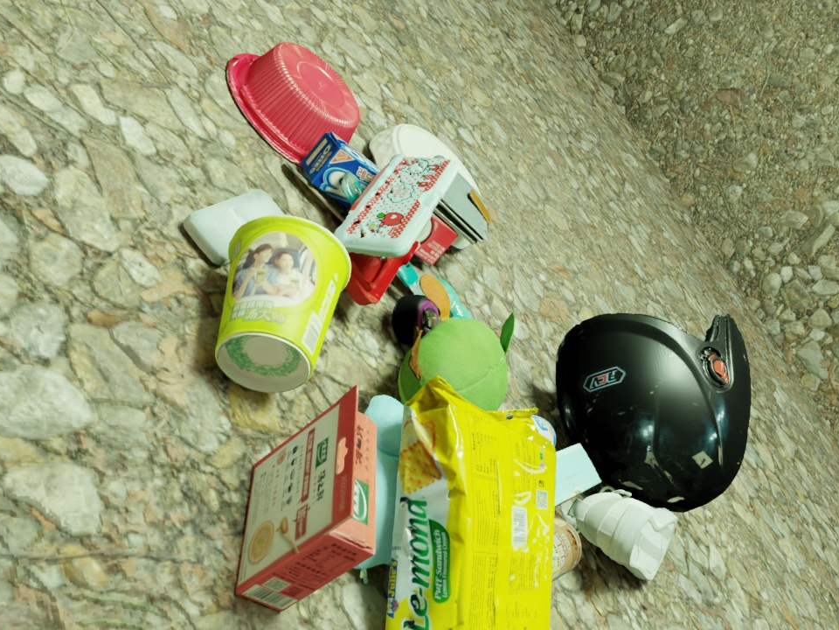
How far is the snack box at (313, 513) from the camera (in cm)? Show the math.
Edge pixels: (355, 387), (238, 595)
Actual size ≈ 17.0 cm
Apparent size = √((355 − 238)² + (595 − 387)²) = 239 px
Focal length ≈ 800 px
Distance from the camera = focal length × actual size / apparent size = 800 × 17.0 / 239 = 56.9 cm
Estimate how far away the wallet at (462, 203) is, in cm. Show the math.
Edge pixels: (445, 192), (486, 237)
Actual size ≈ 8.1 cm
Apparent size = √((486 − 445)² + (237 − 192)²) = 61 px
Distance from the camera = focal length × actual size / apparent size = 800 × 8.1 / 61 = 106.2 cm
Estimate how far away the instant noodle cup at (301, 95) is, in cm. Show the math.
Edge pixels: (275, 45), (347, 141)
Actual size ≈ 14.9 cm
Apparent size = √((347 − 275)² + (141 − 45)²) = 120 px
Distance from the camera = focal length × actual size / apparent size = 800 × 14.9 / 120 = 99.3 cm
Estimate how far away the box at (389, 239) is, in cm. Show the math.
Edge pixels: (446, 157), (355, 302)
Actual size ≈ 18.1 cm
Apparent size = √((446 − 355)² + (302 − 157)²) = 171 px
Distance from the camera = focal length × actual size / apparent size = 800 × 18.1 / 171 = 84.7 cm
